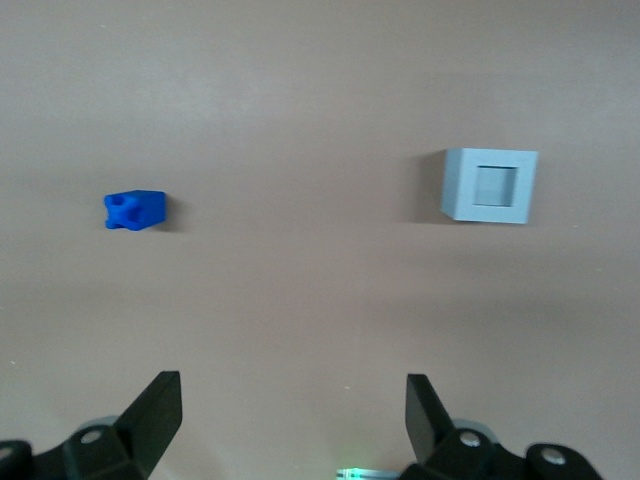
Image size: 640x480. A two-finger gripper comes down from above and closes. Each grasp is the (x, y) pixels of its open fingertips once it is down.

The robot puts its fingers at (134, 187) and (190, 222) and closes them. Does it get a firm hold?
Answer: No

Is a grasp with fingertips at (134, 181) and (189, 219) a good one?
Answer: No

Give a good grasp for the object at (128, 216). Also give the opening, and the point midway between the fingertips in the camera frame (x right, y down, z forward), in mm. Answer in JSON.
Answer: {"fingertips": [[102, 192], [158, 227]], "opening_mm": 88, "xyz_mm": [-266, -42, 527]}

